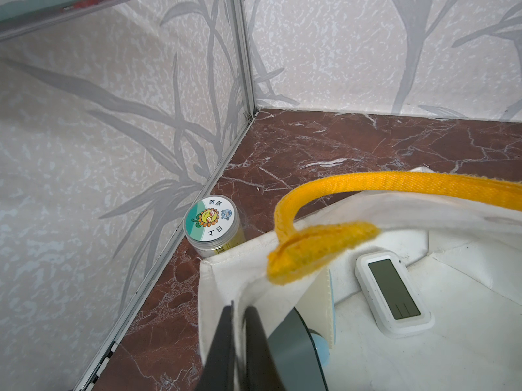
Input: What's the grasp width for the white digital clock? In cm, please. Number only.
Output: 6.2
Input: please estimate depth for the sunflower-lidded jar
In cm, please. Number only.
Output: 31.7
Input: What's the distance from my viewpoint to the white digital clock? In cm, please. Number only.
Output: 26.5
